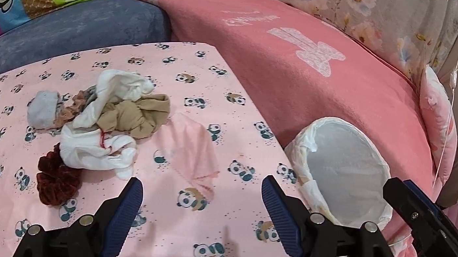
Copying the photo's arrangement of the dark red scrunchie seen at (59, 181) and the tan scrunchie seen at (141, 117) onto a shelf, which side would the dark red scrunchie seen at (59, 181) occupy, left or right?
Left
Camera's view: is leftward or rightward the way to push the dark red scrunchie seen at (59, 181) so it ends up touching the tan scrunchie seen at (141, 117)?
Rightward
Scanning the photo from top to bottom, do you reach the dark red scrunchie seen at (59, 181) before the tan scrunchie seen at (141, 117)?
No
